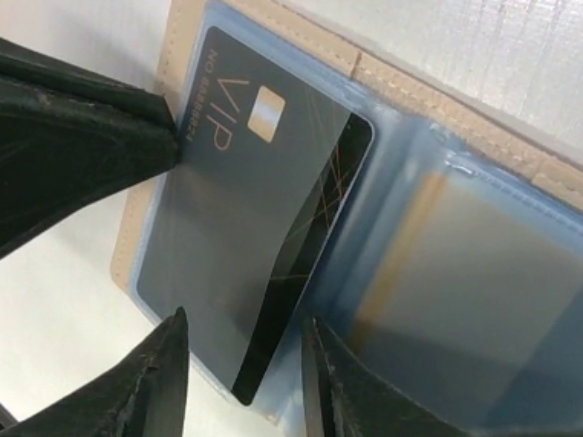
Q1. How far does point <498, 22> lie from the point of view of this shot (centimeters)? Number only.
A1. 11.3

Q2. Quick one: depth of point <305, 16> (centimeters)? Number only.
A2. 13.8

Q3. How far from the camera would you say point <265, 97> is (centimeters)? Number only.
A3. 14.2

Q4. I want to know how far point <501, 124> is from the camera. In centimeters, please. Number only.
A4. 11.7

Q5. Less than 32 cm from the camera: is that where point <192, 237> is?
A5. yep

